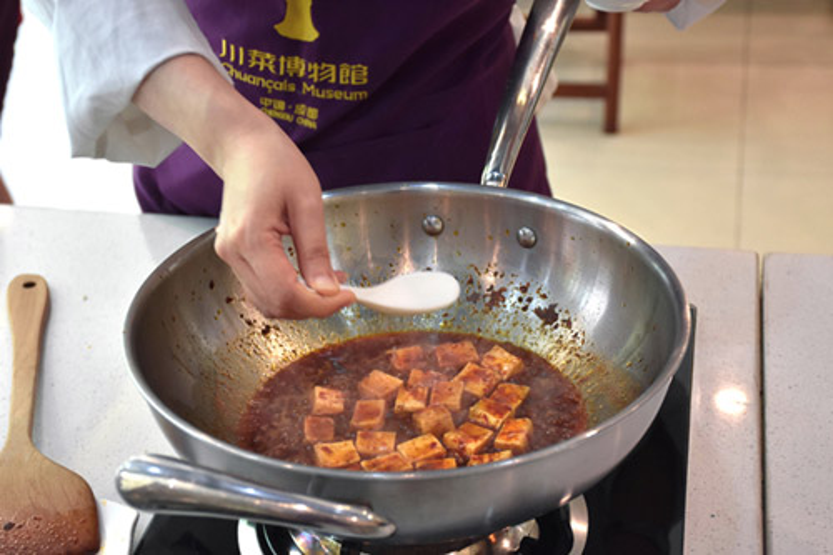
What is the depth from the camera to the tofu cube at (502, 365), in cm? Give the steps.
Opposite edges: (486, 352), (517, 373)
True size parallel to the image plane ≈ 3.0 cm
Size in pixels = √((517 − 486)² + (373 − 352)²) = 37 px
Focal length ≈ 920 px
Depth = focal length × true size / size in pixels = 920 × 3.0 / 37 = 74.6 cm
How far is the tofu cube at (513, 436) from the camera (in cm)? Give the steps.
Opposite edges: (495, 436), (530, 436)
True size parallel to the image plane ≈ 2.5 cm
Size in pixels = 530 − 495 = 35 px
Depth = focal length × true size / size in pixels = 920 × 2.5 / 35 = 65.7 cm
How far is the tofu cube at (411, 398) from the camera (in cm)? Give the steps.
Opposite edges: (394, 400), (426, 400)
True size parallel to the image plane ≈ 2.4 cm
Size in pixels = 426 − 394 = 32 px
Depth = focal length × true size / size in pixels = 920 × 2.4 / 32 = 69.0 cm
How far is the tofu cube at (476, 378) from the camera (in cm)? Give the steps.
Opposite edges: (464, 366), (490, 391)
True size parallel to the image plane ≈ 2.9 cm
Size in pixels = √((490 − 464)² + (391 − 366)²) = 36 px
Depth = focal length × true size / size in pixels = 920 × 2.9 / 36 = 74.1 cm
